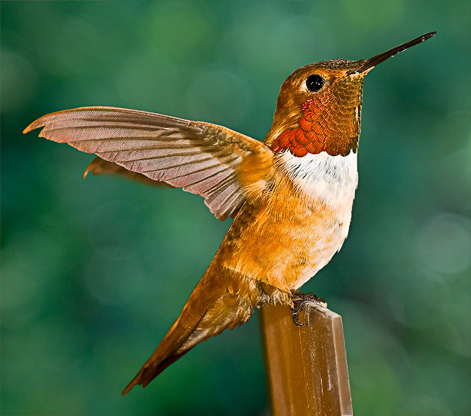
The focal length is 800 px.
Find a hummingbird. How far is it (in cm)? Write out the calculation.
Pixel: (244, 188)
Edge pixels: (123, 391), (433, 35)
Size in the image = sqrt((433 - 123)^2 + (391 - 35)^2) = 472 px
Real size ≈ 7.9 cm
Depth = focal length * real size / size in the image = 800 * 7.9 / 472 = 13.4 cm
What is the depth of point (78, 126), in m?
0.127
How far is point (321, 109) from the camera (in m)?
0.133
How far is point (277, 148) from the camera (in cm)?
13.6
